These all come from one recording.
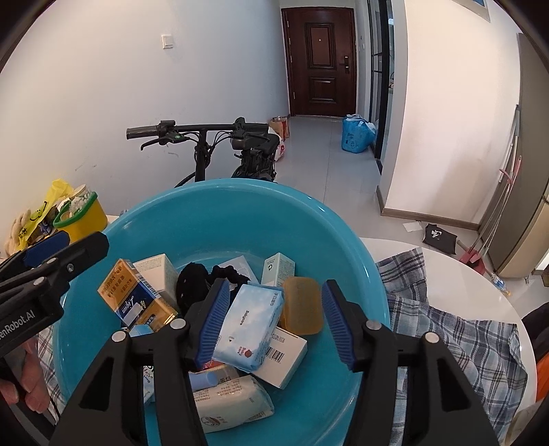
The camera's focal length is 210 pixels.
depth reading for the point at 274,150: 1.31 meters.
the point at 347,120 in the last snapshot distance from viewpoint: 2.10 meters.
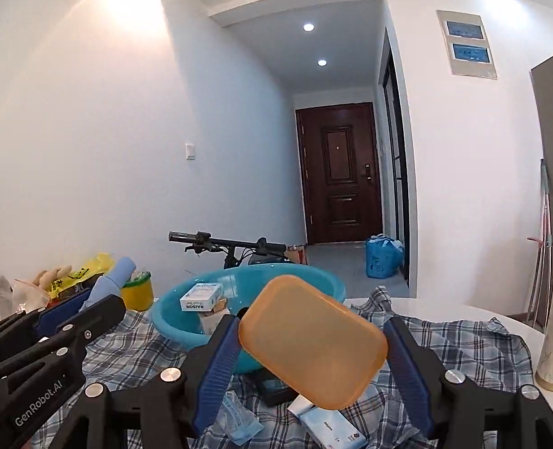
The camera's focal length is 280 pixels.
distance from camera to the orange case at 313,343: 0.10 meters.
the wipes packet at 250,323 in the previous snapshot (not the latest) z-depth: 0.16 meters.
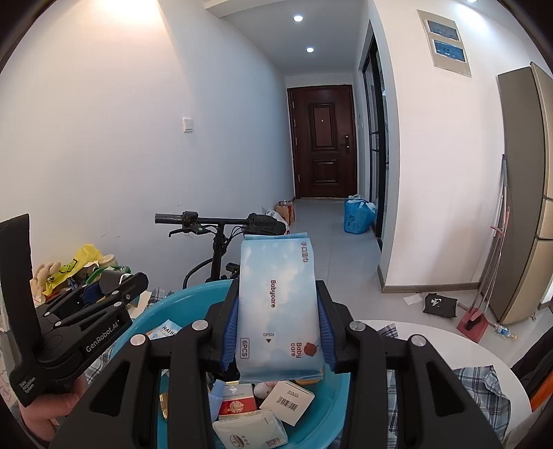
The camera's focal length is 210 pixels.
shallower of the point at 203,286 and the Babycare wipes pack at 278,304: The Babycare wipes pack at 278,304.
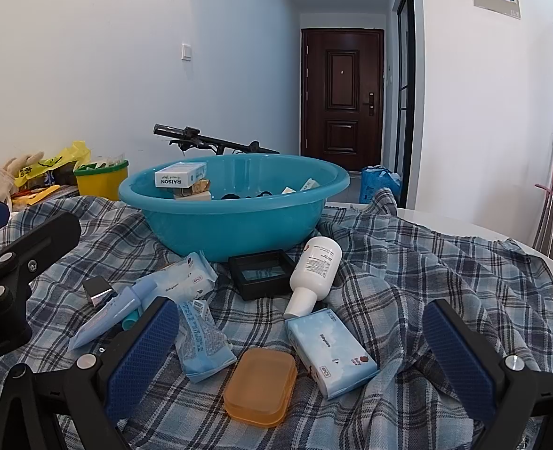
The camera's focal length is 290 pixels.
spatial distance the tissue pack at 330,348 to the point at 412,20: 2.71 meters.
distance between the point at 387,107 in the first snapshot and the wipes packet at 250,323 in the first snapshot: 2.30 meters.
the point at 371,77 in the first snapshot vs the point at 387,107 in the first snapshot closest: The point at 387,107 in the first snapshot.
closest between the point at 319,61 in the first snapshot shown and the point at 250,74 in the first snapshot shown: The point at 250,74 in the first snapshot shown.
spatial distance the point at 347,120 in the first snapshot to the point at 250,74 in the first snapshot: 1.19 meters.
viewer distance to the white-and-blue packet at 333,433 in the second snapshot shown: 0.22 meters.
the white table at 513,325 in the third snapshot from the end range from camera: 0.35 meters.
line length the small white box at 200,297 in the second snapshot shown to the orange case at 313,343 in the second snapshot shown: 0.40 meters.
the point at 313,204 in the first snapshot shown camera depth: 0.22 meters.
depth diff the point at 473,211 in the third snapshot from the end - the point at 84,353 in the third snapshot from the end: 1.24 meters.
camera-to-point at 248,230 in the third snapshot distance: 0.80 meters.
